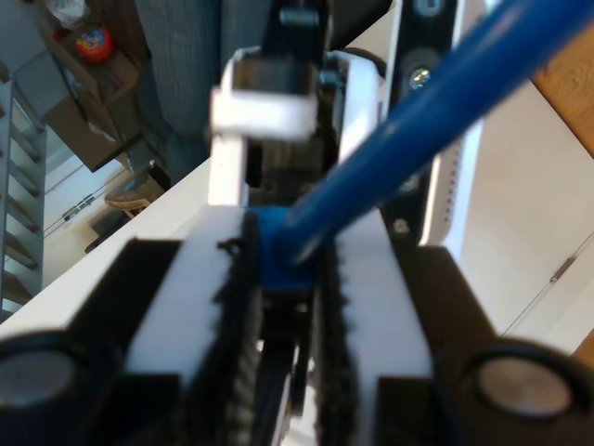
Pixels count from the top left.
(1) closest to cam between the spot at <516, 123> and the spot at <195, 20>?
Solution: the spot at <195, 20>
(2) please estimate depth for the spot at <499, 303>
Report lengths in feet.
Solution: approximately 4.1 feet
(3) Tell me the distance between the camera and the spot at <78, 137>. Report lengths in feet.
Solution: approximately 10.6 feet
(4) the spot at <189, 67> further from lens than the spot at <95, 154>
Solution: no
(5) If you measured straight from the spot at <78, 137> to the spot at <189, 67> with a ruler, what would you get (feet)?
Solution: approximately 7.6 feet
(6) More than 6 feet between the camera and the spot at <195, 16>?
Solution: no
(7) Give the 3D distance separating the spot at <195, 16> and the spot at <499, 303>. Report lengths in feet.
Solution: approximately 2.8 feet
